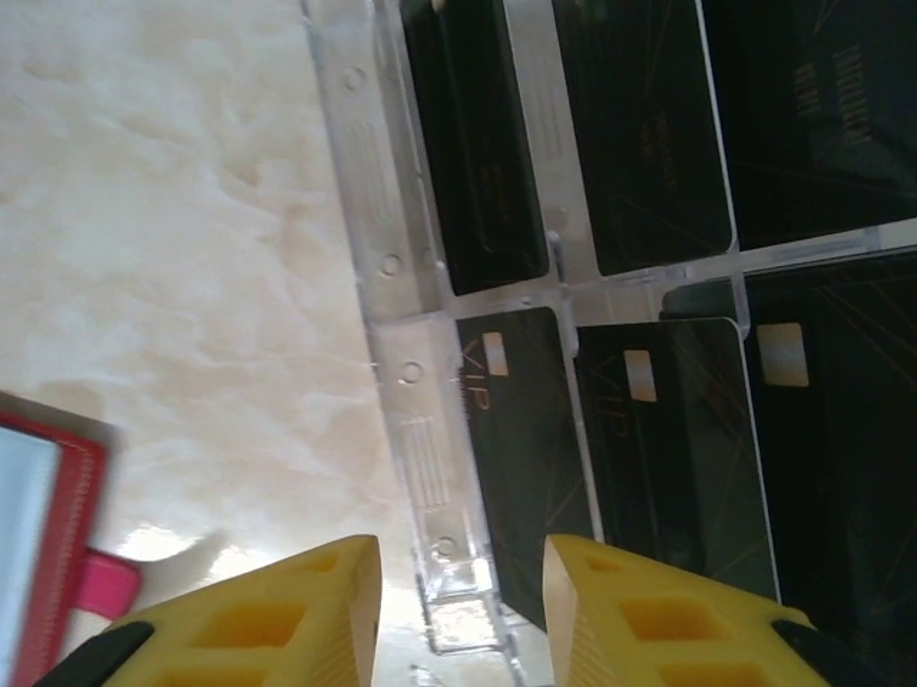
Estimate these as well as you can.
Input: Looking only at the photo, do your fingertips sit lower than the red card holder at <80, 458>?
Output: Yes.
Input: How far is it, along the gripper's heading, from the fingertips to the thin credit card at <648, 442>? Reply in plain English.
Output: The forward offset of the thin credit card at <648, 442> from the gripper's fingertips along the gripper's axis is 2.2 centimetres.
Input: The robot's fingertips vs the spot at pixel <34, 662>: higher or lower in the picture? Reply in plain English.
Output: The robot's fingertips are higher in the picture.
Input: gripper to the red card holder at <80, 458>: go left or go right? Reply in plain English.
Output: In the photo, the red card holder at <80, 458> is found to the left of the gripper.
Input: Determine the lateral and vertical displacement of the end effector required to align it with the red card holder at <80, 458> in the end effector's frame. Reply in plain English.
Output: In the gripper's own frame, pointing the fingers straight at the red card holder at <80, 458> calls for a shift of 13.1 centimetres left and 4.6 centimetres down.
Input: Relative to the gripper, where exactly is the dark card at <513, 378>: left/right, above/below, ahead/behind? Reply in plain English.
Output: The fingertips will meet the dark card at <513, 378> after a gripper-frame move of 1.3 centimetres right, 0.6 centimetres up and 5.3 centimetres forward.
